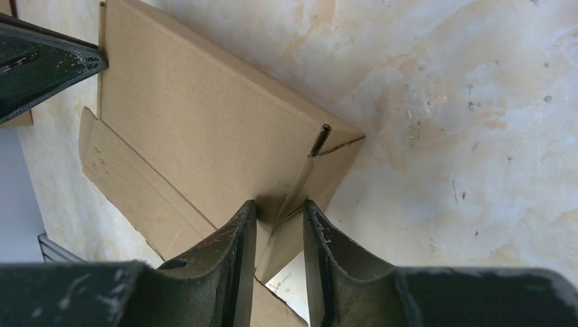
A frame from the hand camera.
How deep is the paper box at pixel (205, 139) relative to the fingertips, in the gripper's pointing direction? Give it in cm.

Approx. 3.2 cm.

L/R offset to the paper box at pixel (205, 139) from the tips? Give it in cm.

Left by 4.1 cm.

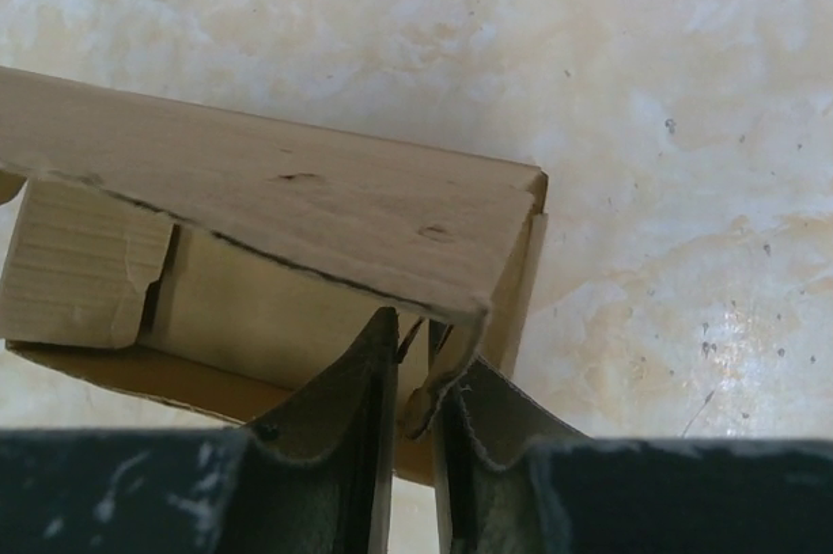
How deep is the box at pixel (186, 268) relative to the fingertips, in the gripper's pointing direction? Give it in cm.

Approx. 6.9 cm.

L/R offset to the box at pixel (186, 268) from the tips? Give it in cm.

Left by 9.8 cm.

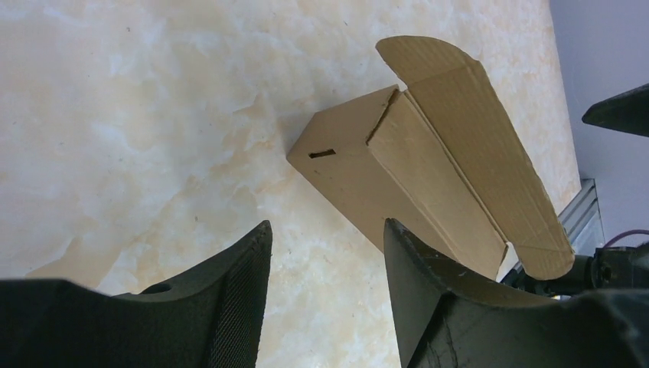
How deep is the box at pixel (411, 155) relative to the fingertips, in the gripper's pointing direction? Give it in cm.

Approx. 7.0 cm.

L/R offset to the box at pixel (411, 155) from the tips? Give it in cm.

Right by 5.2 cm.

